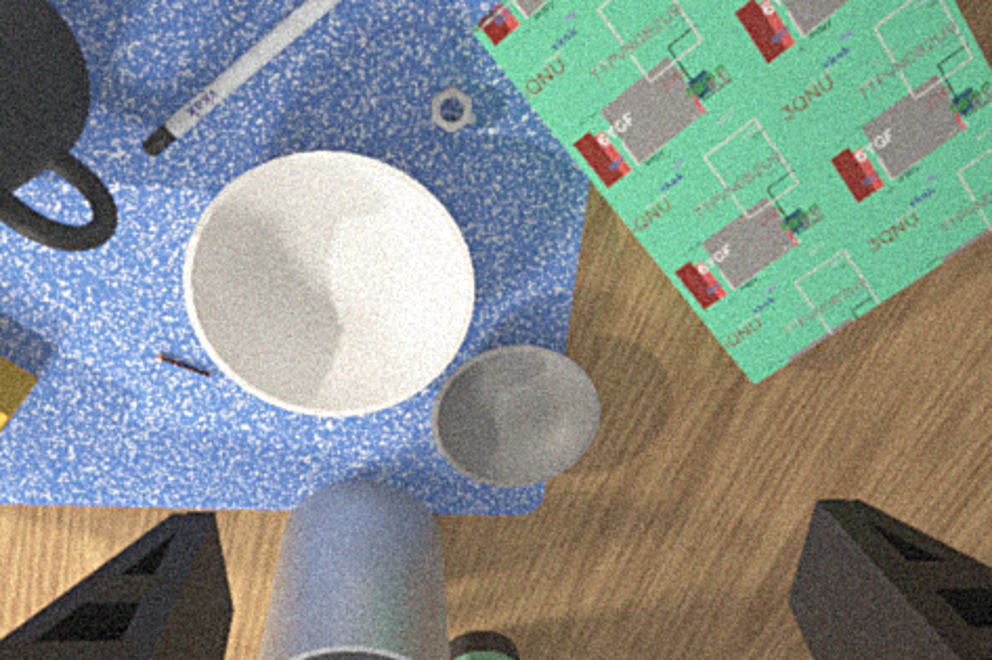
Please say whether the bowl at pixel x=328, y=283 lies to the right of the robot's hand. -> No
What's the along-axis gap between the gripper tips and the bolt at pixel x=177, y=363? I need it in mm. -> 246 millimetres
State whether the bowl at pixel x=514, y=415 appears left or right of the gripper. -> Right
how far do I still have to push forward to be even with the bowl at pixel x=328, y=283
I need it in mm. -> 247 millimetres
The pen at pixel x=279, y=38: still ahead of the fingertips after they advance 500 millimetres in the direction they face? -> No
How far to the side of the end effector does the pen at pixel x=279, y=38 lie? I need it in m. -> 0.064 metres to the left
